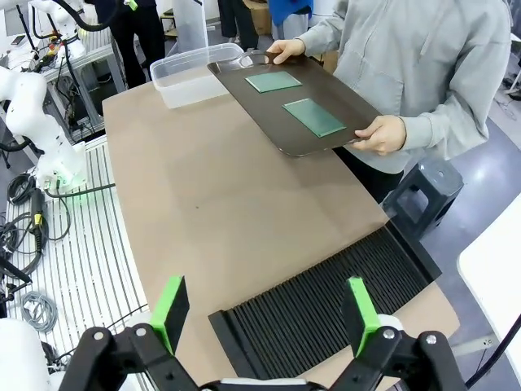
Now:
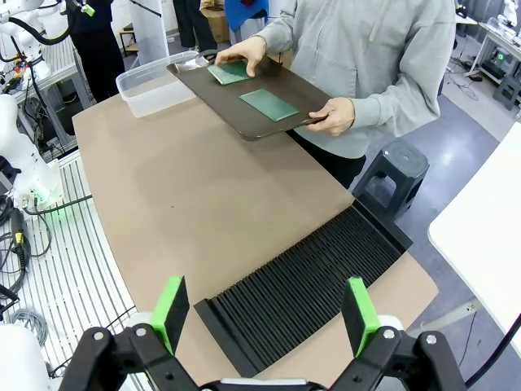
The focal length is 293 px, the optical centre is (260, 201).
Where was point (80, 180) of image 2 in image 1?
[105, 166]
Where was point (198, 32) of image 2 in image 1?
[239, 23]
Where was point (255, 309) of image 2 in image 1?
[271, 326]
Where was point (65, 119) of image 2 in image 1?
[97, 100]
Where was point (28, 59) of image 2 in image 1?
[63, 37]
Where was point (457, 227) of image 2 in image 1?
[486, 259]
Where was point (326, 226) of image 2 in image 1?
[355, 246]
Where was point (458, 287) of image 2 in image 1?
[476, 313]
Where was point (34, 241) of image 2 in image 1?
[53, 224]
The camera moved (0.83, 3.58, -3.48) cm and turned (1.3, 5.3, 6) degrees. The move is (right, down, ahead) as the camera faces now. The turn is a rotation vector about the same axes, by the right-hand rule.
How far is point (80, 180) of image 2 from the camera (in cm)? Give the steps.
Same point in image 1: (105, 166)
Lens distortion: too large to triangulate
Depth ≈ 93.0 cm
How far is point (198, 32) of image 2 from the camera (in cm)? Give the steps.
Same point in image 1: (239, 23)
Lens distortion: too large to triangulate
Depth ≈ 237.9 cm
